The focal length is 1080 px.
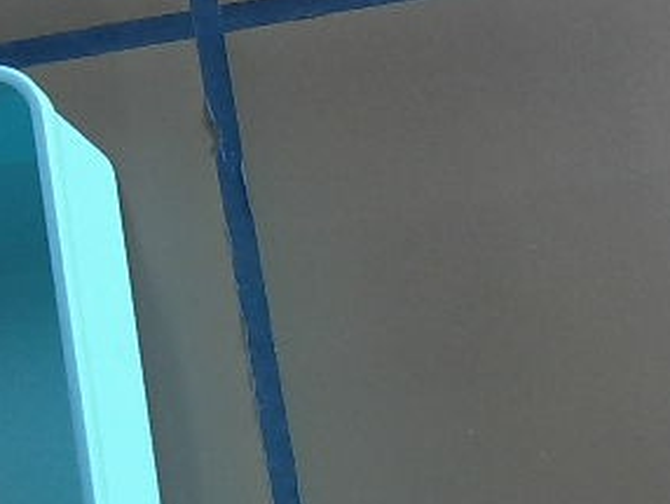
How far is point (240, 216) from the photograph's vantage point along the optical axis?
393mm

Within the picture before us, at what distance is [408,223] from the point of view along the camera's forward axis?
1.279ft

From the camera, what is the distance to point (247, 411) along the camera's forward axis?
0.392 metres

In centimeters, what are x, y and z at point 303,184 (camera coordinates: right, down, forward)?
(-1.1, -2.5, 39.2)

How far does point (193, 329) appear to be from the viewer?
39.4cm

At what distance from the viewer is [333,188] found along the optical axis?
15.42 inches

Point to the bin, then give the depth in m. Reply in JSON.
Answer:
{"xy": [104, 364], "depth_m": 0.328}

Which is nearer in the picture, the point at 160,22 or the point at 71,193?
the point at 71,193

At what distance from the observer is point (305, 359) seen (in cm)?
39.1

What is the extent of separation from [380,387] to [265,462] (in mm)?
49

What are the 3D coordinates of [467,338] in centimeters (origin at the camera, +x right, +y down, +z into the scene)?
(4.8, 3.1, 38.8)

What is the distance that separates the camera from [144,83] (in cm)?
39.6

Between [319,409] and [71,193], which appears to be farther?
[319,409]

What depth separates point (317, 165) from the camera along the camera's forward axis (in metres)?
0.392

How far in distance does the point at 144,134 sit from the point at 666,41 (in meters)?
0.193

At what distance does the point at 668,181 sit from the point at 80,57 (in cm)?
21.8

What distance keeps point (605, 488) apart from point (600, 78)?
0.148 m

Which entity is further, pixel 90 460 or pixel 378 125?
pixel 378 125
